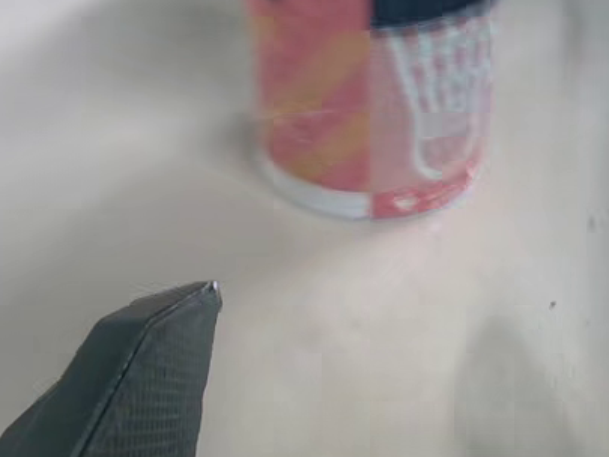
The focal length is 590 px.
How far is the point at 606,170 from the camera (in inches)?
6.27

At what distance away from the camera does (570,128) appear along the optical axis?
0.574 feet

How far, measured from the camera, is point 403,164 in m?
0.146

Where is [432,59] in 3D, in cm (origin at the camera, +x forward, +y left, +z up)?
(12.9, -2.8, 3.6)

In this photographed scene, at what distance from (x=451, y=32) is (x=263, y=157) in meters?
0.065

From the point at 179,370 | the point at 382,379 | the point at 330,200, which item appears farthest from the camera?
the point at 330,200

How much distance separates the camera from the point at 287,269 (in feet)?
0.461

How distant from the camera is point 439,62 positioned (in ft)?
0.426

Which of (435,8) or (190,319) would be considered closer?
(190,319)

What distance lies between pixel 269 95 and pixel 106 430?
0.340 ft

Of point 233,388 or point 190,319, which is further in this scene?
point 233,388

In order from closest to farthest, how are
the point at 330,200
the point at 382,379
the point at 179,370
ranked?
the point at 179,370
the point at 382,379
the point at 330,200

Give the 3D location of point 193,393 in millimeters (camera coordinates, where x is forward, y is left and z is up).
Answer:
(87, 16, -24)

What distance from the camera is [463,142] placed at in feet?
0.493

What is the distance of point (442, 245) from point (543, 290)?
26 mm

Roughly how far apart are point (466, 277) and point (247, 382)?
0.182ft

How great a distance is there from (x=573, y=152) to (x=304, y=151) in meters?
0.079

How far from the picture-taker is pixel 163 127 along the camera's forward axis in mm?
188

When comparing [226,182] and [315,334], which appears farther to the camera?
[226,182]

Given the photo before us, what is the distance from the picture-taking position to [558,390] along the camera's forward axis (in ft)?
0.363

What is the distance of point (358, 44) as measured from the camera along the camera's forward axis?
125 mm

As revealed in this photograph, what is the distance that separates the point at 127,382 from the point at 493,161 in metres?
0.127

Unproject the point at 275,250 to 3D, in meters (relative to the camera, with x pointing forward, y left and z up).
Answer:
(0.146, 0.007, -0.005)
